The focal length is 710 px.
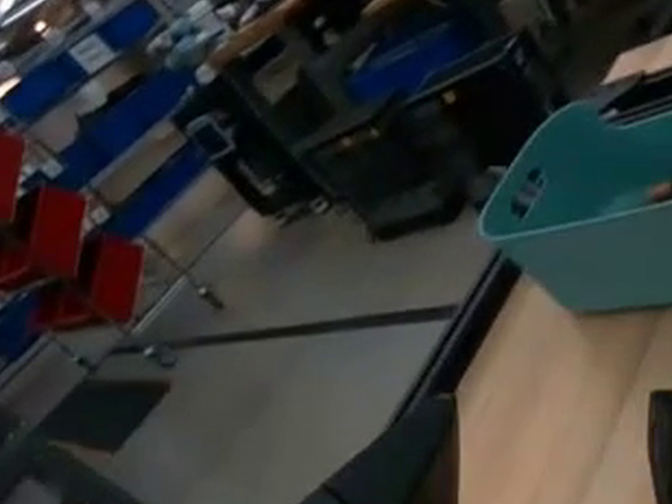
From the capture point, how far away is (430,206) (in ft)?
9.274

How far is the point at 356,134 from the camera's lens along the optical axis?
2834 millimetres

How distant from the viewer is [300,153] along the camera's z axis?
129.78 inches

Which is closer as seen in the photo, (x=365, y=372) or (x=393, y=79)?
(x=365, y=372)

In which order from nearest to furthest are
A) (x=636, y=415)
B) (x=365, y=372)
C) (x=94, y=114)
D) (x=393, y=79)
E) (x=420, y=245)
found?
1. (x=636, y=415)
2. (x=365, y=372)
3. (x=420, y=245)
4. (x=393, y=79)
5. (x=94, y=114)

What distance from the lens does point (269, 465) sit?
2.326 metres

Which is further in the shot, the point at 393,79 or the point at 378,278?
the point at 393,79

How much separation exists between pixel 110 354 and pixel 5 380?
0.689 metres

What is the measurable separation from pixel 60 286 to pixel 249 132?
1210 mm

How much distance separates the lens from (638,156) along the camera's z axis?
0.452 metres

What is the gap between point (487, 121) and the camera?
7.723ft

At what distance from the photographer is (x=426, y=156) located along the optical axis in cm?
275.4

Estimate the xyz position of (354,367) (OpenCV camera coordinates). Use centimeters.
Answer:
(6.9, 39.6, 243.8)

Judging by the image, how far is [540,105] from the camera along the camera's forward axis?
2.237m

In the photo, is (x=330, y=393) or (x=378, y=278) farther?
(x=378, y=278)

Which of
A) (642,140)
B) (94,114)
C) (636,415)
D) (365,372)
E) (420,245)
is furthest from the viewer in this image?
(94,114)

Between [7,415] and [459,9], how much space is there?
93.78 inches

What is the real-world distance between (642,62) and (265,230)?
12.974 feet

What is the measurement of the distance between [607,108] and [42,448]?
2.306 meters

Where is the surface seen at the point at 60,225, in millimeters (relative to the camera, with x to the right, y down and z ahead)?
(-1252, -112, 3618)

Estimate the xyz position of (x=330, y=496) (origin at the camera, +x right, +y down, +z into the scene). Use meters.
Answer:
(0.000, 0.025, 0.072)

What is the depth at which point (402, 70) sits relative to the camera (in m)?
3.050

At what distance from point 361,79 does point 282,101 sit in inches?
25.88
